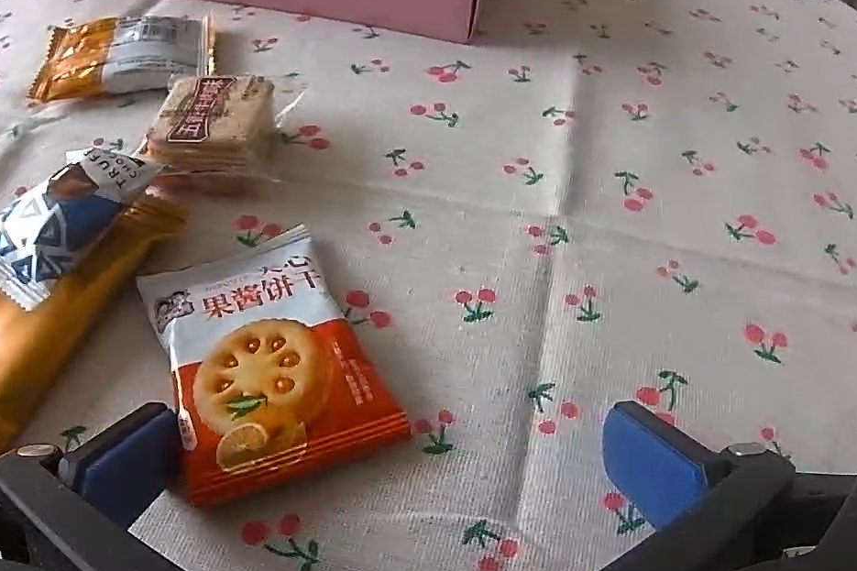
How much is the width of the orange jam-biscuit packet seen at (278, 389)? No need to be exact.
Roughly 4 centimetres

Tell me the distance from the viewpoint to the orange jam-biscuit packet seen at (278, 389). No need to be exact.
Roughly 15 centimetres

